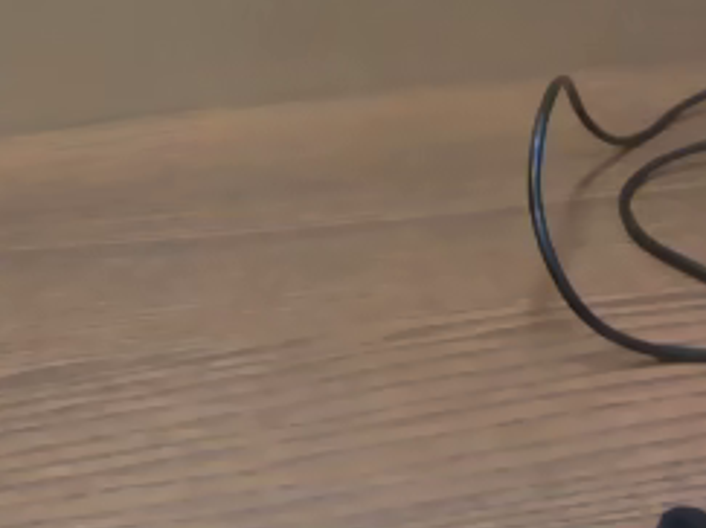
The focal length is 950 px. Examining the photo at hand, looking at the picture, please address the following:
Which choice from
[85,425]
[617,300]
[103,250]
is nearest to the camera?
[85,425]

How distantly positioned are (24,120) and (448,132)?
0.892ft

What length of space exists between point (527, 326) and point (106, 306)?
18.5 centimetres

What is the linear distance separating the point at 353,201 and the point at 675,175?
0.166 meters

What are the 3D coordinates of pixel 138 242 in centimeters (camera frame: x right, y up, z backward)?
(-11.1, 1.1, -47.4)

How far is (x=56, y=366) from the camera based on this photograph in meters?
0.390

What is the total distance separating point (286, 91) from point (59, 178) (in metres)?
0.165

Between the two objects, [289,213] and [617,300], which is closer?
[617,300]

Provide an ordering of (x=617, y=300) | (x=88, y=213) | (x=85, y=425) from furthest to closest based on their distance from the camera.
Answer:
(x=88, y=213) → (x=617, y=300) → (x=85, y=425)

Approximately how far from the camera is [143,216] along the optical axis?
498 mm

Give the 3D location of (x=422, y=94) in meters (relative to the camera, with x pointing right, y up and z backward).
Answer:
(0.043, 0.110, -0.622)

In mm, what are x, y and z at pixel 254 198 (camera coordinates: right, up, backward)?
(-55, 36, -510)

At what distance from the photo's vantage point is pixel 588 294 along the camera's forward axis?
0.432 m

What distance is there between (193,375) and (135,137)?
243mm

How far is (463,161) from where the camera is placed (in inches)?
21.24

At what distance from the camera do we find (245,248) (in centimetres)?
46.9

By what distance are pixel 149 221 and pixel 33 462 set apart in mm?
178

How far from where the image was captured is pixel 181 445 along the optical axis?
351 mm

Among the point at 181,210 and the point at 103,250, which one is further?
the point at 181,210

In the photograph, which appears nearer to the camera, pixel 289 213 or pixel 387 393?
pixel 387 393

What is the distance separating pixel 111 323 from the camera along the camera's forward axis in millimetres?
415

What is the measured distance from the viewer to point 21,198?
518mm

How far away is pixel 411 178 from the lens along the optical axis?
52.5 cm
